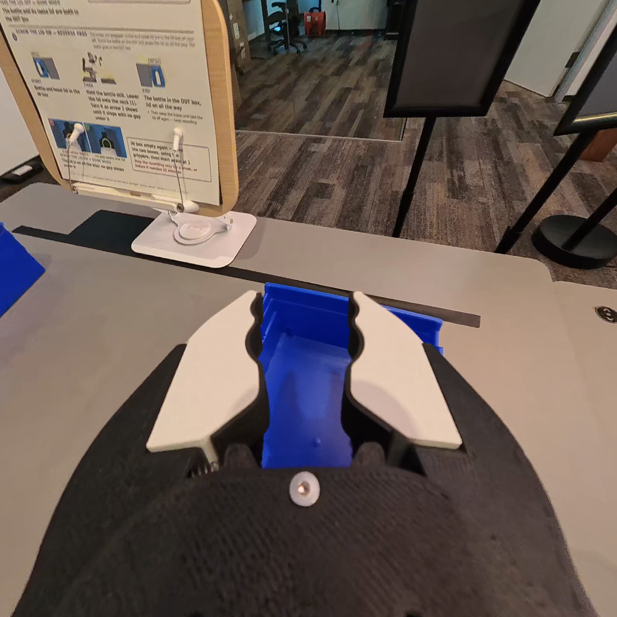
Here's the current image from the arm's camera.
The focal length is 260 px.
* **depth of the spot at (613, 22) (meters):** 2.266
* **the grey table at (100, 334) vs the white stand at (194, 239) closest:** grey table
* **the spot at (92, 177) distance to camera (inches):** 15.6
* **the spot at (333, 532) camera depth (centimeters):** 4.5
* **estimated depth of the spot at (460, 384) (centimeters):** 7.8
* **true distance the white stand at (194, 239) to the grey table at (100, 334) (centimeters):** 23.6
